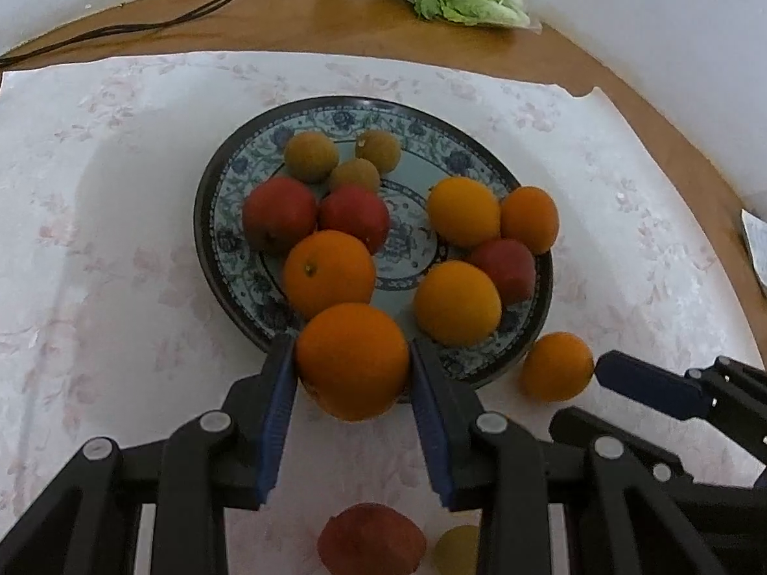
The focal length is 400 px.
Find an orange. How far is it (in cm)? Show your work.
Position in the image: (352, 352)
Edges: (305, 385), (403, 336)
Size in the image = sqrt((403 - 305)**2 + (385 - 336)**2) = 110 px
Actual size ~ 3.1 cm
Depth = focal length * actual size / size in the image = 400 * 3.1 / 110 = 11.3 cm
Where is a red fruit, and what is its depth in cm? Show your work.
Position in the image: (352, 209)
Edges: (323, 199), (388, 230)
Size in the image = sqrt((388 - 323)**2 + (230 - 199)**2) = 72 px
Actual size ~ 3.1 cm
Depth = focal length * actual size / size in the image = 400 * 3.1 / 72 = 17.2 cm
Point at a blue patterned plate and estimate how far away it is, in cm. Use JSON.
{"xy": [244, 280], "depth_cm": 15.6}
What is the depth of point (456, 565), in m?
0.099
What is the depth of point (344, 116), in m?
0.227
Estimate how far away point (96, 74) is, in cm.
23.1
